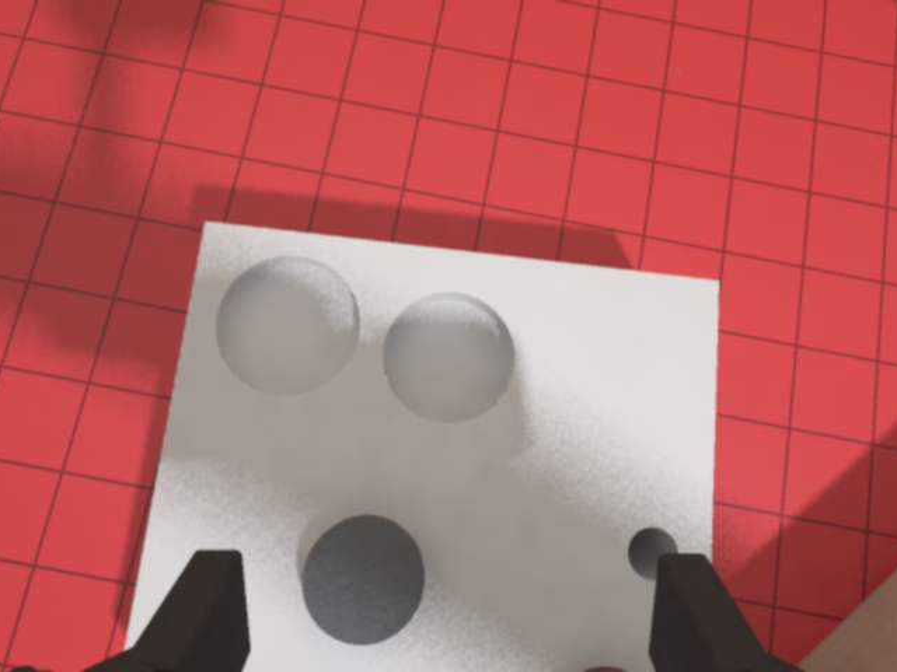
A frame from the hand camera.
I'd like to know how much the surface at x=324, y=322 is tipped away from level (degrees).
0°.

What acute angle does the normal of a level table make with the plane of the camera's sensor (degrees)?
79°.

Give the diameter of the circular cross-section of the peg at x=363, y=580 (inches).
1.4 inches.

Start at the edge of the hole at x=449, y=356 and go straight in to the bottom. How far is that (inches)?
0.4 inches.

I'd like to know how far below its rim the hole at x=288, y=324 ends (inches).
0.3 inches.

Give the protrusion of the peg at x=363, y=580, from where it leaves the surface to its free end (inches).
0.3 inches.

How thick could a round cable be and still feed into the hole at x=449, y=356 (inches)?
1.7 inches.

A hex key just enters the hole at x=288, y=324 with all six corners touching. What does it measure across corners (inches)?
1.8 inches.

